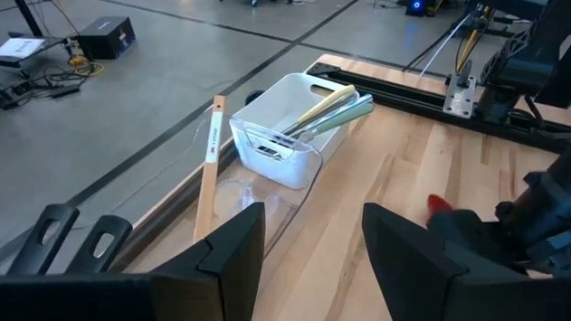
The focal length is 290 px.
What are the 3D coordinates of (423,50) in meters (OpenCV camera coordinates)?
(1.413, -1.126, 2.967)

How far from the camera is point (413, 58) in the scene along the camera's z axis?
2825mm

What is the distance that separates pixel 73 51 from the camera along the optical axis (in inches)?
104.54

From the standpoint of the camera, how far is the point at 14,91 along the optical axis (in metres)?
2.202

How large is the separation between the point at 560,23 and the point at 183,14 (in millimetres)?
4012

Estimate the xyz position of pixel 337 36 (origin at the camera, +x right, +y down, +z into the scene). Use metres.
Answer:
(0.572, -1.347, 3.184)

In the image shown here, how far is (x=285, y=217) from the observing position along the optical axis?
1.308 ft

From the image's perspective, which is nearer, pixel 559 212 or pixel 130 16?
pixel 559 212

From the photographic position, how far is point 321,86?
527 mm

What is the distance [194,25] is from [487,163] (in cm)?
357.0

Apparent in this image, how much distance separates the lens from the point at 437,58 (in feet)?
9.371

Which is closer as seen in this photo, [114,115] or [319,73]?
[319,73]

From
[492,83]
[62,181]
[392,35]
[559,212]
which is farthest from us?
[392,35]

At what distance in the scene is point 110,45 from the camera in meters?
2.634

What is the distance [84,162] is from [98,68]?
1.278 metres

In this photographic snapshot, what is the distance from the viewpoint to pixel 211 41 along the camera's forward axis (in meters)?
3.064

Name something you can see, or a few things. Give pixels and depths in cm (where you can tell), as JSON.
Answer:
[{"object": "white tub", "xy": [286, 129]}, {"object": "wooden stick", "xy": [211, 165], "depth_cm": 35.3}]

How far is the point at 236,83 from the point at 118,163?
111.9 centimetres
